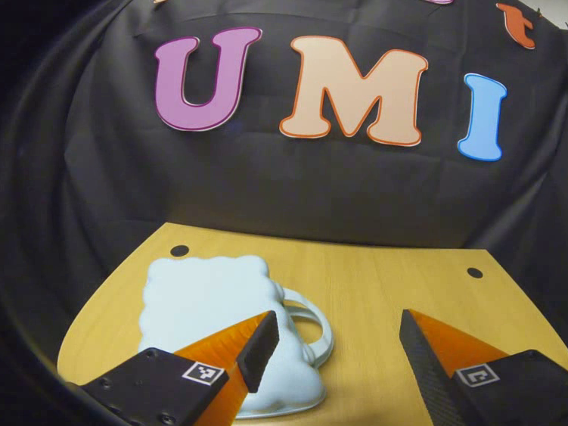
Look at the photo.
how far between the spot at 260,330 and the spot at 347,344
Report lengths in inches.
~15.0 in
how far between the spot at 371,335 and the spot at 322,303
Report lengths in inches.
~5.4 in
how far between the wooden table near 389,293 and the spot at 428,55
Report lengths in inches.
~27.9 in
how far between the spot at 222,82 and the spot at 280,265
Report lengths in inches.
~21.3 in
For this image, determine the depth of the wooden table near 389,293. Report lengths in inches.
~20.7 in
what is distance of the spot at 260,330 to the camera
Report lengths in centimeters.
~11.6 cm
